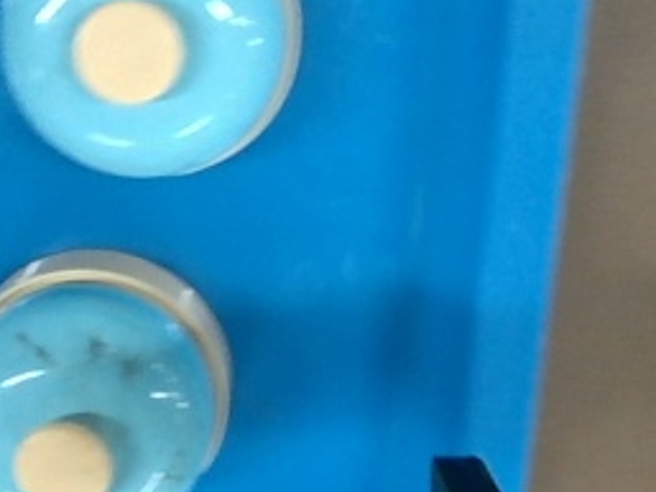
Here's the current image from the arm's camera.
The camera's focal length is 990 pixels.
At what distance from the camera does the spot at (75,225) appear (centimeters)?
~23 centimeters.
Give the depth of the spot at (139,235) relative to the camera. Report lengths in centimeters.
~23 centimeters.
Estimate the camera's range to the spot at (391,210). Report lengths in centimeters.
~23 centimeters.
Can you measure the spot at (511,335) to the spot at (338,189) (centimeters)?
~5 centimeters.
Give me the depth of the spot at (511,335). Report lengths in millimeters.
~211 millimeters.
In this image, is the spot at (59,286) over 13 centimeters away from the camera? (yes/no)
Yes.
